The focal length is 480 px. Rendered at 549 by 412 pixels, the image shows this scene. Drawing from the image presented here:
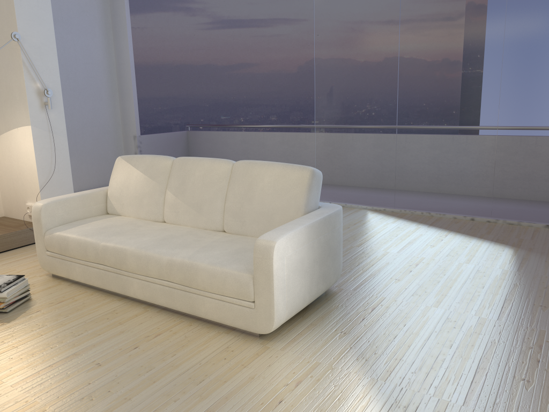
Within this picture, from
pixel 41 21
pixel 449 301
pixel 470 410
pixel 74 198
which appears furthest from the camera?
pixel 41 21

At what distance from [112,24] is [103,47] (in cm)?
39

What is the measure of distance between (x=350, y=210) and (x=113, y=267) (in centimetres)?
304

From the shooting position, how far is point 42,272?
3.69 m

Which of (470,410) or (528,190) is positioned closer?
(470,410)

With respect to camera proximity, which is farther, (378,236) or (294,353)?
(378,236)

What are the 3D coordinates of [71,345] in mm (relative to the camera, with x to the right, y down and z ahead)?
(-1089, 747, 2552)

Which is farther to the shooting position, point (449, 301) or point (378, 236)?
point (378, 236)

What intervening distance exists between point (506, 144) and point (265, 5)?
7.31 meters

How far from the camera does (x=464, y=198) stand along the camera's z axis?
4886mm

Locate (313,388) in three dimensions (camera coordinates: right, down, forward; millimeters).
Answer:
(173, 809, 2114)

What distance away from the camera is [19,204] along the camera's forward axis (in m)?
4.69

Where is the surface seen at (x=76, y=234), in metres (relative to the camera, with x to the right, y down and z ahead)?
(-1.39, 0.20, 3.33)

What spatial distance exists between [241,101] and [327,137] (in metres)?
5.52

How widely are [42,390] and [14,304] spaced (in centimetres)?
109

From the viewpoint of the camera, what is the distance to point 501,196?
4693 mm

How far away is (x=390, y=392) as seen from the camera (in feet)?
6.77

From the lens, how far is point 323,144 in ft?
18.5

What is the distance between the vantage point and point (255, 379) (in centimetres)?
219

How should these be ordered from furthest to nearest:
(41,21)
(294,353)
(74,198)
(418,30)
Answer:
(418,30), (41,21), (74,198), (294,353)

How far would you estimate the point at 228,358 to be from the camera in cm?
238

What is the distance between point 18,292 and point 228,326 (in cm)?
145

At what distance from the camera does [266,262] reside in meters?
2.41
